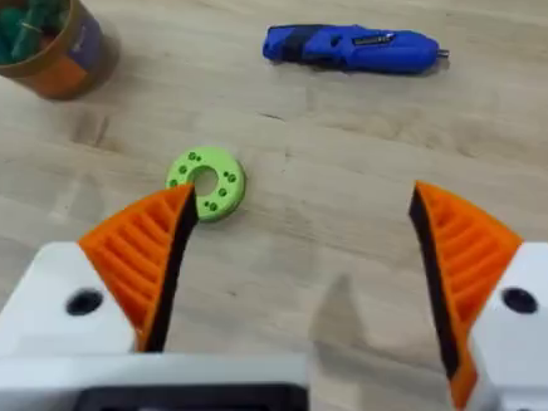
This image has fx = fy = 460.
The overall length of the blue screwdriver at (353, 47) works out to 0.22 m.
